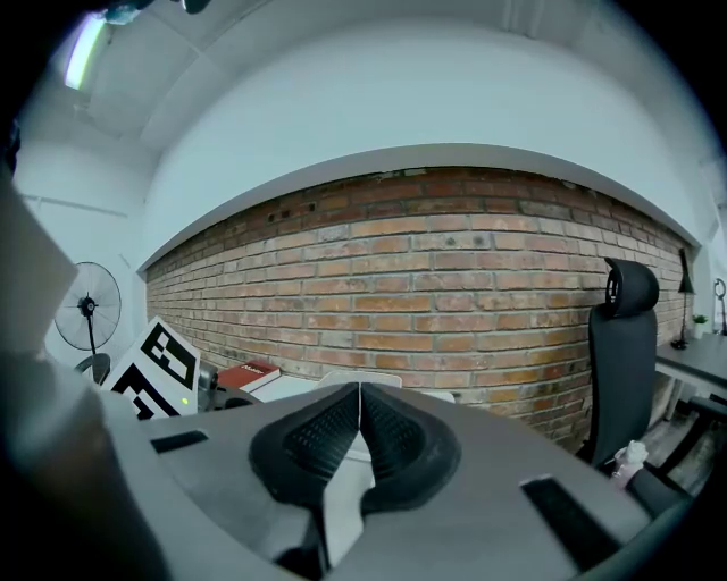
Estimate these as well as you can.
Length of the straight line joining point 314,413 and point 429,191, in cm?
Around 56.7 centimetres.

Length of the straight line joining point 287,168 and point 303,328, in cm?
Around 50.5 centimetres.

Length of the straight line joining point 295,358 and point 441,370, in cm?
Around 48.2 centimetres.

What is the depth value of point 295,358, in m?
Its depth is about 0.566 metres.

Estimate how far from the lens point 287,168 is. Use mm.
Estimated at 412 millimetres.

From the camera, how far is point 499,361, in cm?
It's 40.6 centimetres away.

